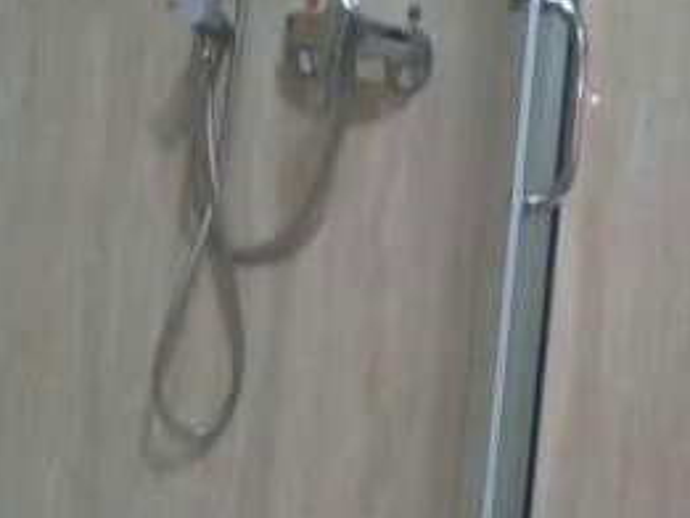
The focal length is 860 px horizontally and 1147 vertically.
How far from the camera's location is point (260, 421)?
1.214 m

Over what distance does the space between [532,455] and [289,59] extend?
59.9 cm

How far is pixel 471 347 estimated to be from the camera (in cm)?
117.7

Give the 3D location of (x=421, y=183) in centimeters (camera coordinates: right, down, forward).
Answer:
(10.9, -7.9, 120.3)

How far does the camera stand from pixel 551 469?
1155mm

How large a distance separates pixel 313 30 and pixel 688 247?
56.0 cm

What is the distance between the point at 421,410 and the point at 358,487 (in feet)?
0.386

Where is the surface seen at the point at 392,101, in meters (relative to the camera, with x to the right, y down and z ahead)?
(0.069, -0.164, 1.214)

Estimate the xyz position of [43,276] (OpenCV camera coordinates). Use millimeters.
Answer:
(-414, 19, 1265)

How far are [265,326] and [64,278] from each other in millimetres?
285

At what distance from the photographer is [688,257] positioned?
1.151m

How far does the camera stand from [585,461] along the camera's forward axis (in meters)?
1.158

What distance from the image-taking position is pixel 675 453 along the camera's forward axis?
3.743 feet

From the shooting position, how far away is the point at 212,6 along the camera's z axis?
1.158 m

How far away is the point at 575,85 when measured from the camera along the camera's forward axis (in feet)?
2.632

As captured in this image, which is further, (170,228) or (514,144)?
(170,228)

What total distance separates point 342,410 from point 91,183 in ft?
1.393

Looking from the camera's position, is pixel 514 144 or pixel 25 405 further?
pixel 25 405

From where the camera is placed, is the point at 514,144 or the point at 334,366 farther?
the point at 334,366

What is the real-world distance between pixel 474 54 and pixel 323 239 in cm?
28.6

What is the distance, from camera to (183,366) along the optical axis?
48.54 inches
